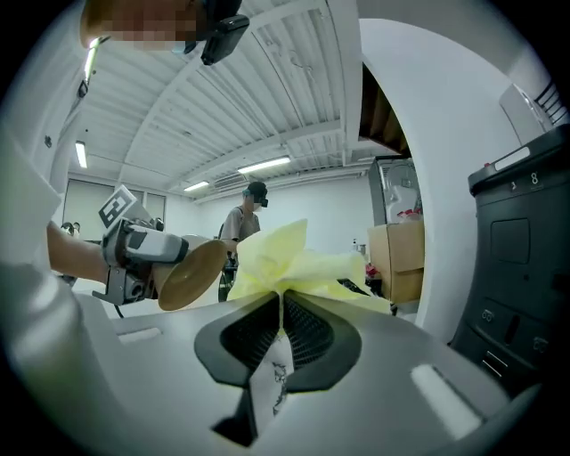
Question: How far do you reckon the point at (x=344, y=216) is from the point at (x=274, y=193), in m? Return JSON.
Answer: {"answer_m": 2.013}

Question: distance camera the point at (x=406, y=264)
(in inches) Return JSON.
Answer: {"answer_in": 21.7}

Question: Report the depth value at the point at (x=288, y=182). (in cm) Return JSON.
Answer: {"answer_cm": 350.9}

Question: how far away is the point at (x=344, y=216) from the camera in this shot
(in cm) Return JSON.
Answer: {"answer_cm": 311.4}

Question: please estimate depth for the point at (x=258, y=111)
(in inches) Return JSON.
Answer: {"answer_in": 63.4}

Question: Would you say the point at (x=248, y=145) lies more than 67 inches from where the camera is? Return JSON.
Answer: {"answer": true}

